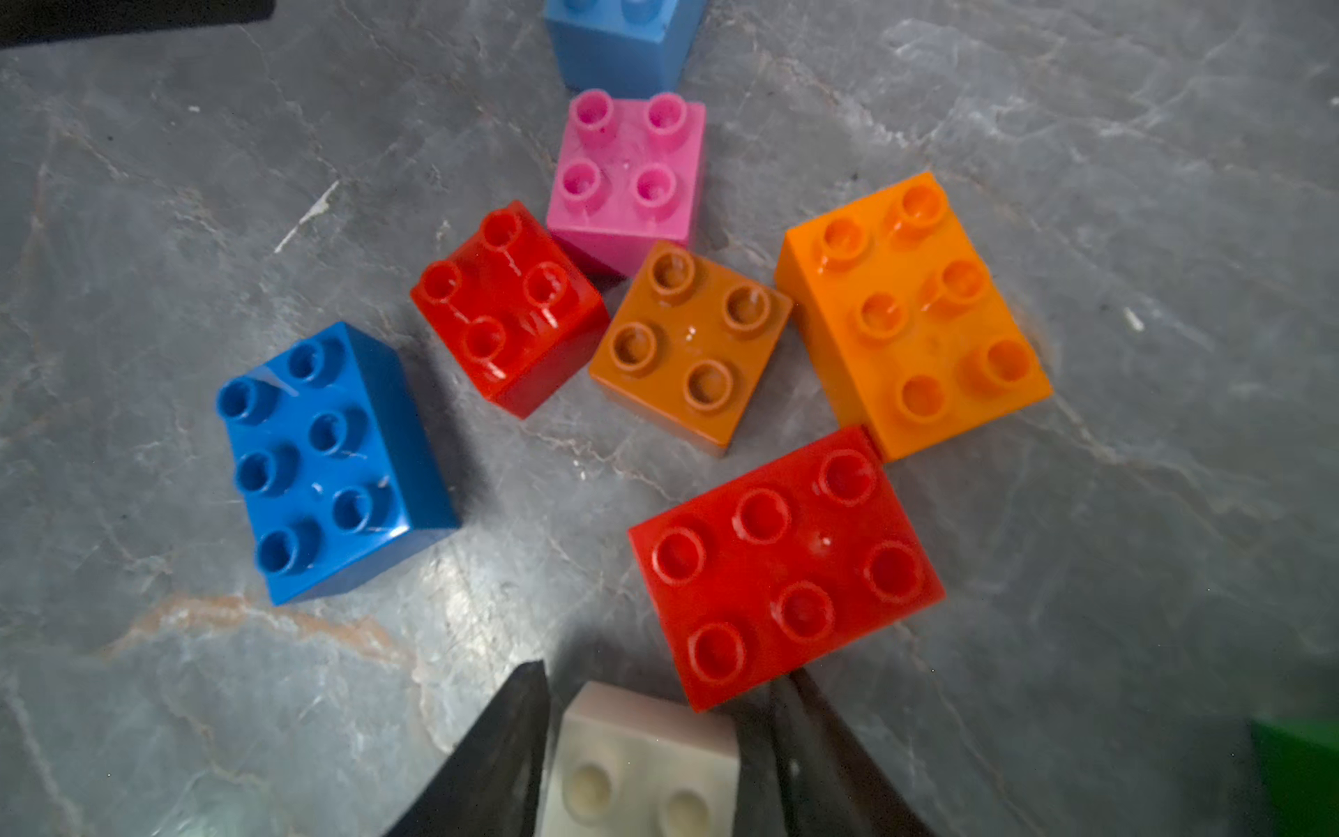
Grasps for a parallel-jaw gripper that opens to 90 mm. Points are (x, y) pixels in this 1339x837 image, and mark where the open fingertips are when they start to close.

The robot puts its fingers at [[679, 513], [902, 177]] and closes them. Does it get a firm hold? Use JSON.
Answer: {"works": false, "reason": "blocked"}

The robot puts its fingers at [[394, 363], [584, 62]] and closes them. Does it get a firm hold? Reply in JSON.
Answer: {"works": false, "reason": "slips"}

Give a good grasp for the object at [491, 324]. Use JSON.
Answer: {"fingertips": [[490, 435], [741, 148]]}

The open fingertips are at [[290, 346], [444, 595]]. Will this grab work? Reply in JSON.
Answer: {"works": true}

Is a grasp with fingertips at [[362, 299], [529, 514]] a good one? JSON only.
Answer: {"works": false, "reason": "slips"}

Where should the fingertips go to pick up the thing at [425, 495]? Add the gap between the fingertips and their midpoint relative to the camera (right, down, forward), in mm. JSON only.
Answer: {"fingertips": [[296, 310], [384, 673]], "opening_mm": 87, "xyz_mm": [-76, 13, 111]}

